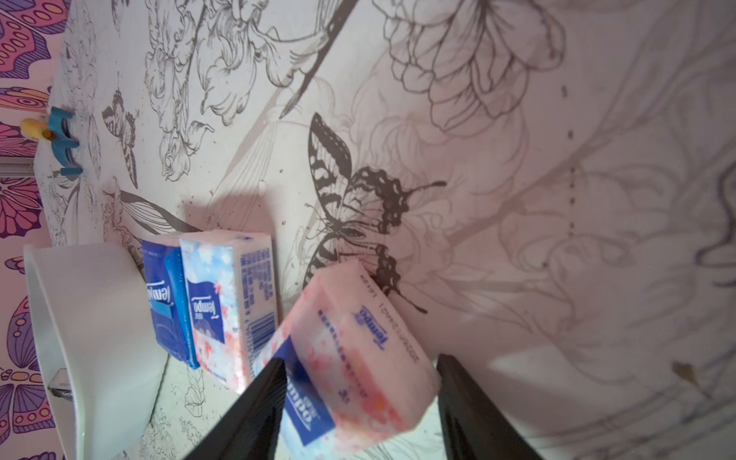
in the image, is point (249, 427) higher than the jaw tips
no
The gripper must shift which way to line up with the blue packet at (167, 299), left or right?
left
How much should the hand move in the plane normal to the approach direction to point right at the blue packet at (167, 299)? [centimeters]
left by 12.3 / down by 2.3
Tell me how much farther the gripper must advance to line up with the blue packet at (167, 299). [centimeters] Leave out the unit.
6.2
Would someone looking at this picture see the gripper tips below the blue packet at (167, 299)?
yes
